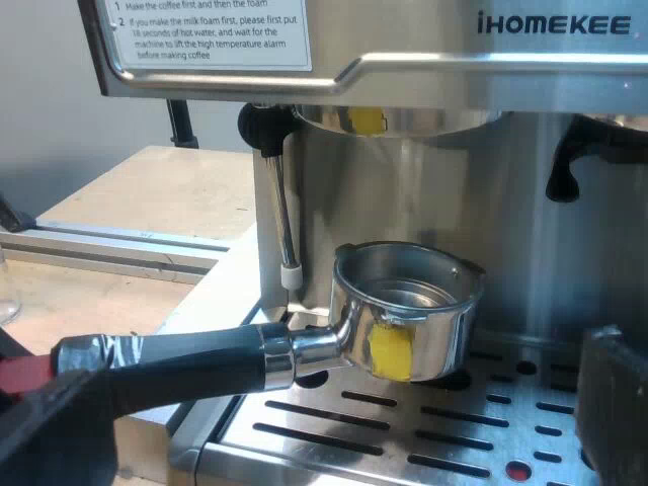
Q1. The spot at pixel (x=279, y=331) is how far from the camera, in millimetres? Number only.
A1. 243

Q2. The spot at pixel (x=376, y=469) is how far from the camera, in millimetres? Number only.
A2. 282

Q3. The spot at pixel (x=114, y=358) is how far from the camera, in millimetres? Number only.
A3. 218

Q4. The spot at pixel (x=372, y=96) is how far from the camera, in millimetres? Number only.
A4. 195

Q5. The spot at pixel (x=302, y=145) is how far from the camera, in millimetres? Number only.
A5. 336

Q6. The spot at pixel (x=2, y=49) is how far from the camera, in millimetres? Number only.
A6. 1253

